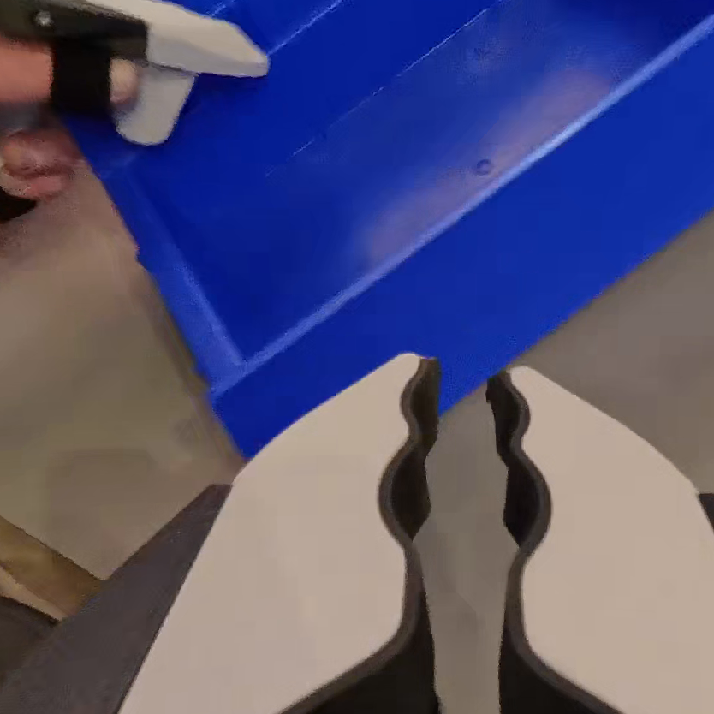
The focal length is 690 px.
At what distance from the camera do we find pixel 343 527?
8.6cm

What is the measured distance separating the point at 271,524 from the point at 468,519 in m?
0.176

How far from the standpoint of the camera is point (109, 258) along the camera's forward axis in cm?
42.7

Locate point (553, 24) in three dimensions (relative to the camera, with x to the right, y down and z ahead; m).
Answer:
(0.102, -0.165, 0.354)

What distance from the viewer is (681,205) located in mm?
240

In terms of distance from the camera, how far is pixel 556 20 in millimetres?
355

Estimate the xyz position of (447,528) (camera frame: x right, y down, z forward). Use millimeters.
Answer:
(36, 66, 253)

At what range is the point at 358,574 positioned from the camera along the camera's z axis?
79 millimetres

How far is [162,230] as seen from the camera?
1.024ft

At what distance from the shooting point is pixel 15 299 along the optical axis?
1.430 feet

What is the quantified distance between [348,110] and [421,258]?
0.214m

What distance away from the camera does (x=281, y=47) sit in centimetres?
35.5

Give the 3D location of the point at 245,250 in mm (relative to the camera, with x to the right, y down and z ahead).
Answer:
(-51, -49, 360)

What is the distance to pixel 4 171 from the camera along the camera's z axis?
0.348 m
